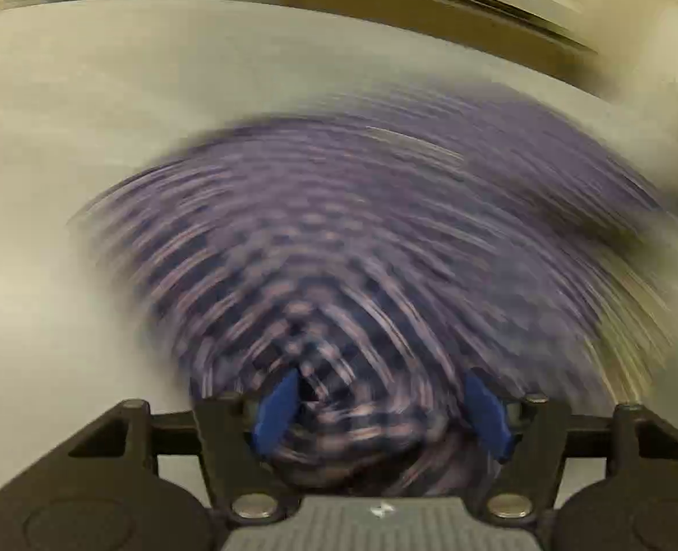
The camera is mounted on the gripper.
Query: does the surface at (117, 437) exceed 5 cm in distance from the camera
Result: yep
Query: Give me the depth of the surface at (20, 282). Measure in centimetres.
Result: 16.5 cm
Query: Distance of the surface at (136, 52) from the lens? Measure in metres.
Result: 0.340 m
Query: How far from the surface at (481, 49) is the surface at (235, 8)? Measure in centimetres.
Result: 112.4 cm
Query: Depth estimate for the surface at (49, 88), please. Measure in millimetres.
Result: 278 mm
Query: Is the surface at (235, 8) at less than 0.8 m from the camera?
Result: yep
